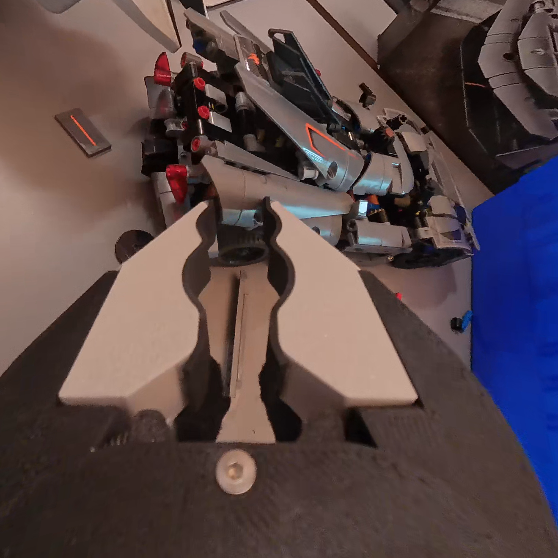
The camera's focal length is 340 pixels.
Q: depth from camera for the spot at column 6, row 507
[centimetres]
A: 4.6cm or so.
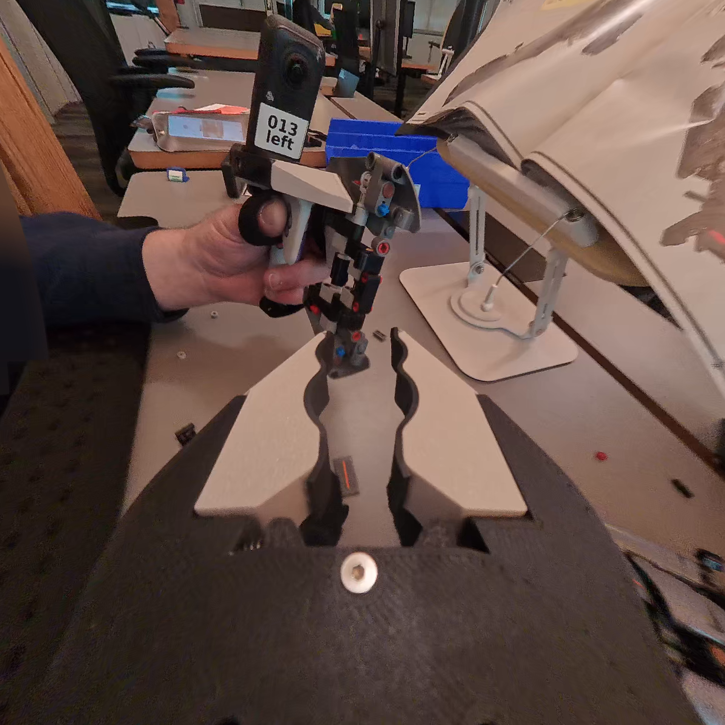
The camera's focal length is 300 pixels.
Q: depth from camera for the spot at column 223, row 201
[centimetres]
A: 58.3cm or so.
